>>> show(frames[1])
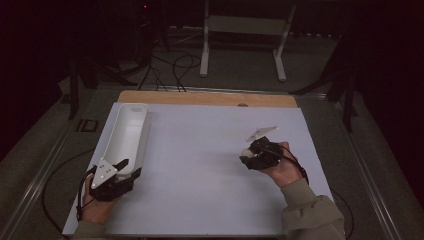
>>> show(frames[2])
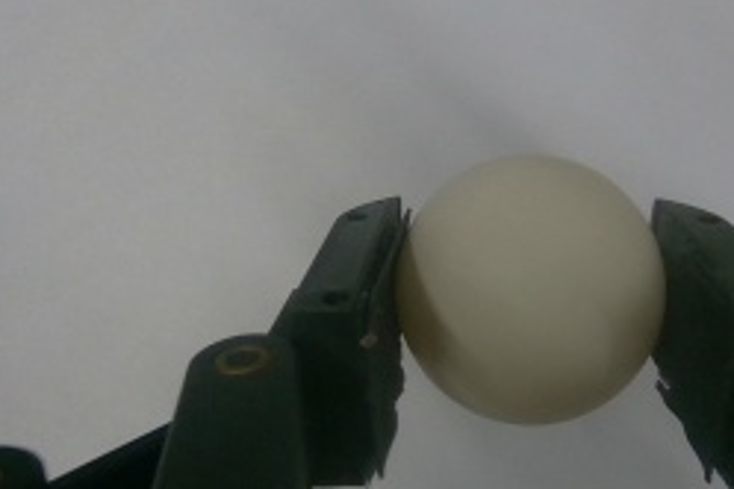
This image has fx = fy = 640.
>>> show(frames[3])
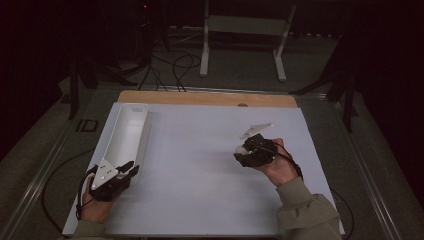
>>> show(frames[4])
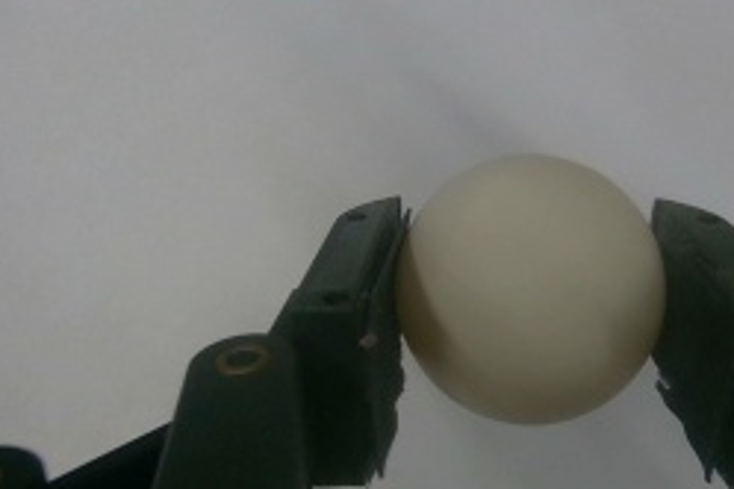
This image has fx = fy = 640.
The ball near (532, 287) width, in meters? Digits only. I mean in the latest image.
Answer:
0.037
